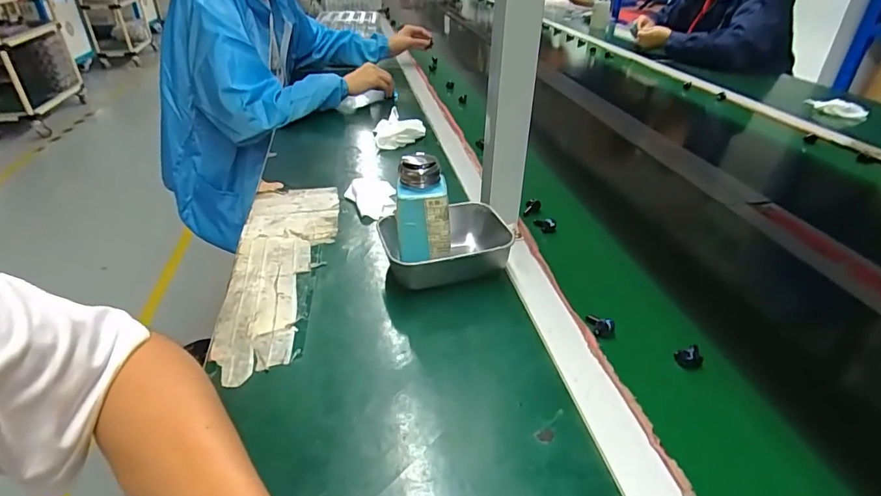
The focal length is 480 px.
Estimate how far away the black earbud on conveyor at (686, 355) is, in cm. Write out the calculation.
Endpoints: (677, 363), (701, 355)
Real size ≈ 2.2 cm
Size in pixels = sqrt((701 - 677)^2 + (363 - 355)^2) = 25 px
Depth = focal length * real size / size in pixels = 480 * 2.2 / 25 = 42.2 cm
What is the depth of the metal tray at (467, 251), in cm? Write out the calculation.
Endpoints: (387, 257), (511, 232)
Real size ≈ 13.9 cm
Size in pixels = sqrt((511 - 387)^2 + (257 - 232)^2) = 126 px
Depth = focal length * real size / size in pixels = 480 * 13.9 / 126 = 53.0 cm
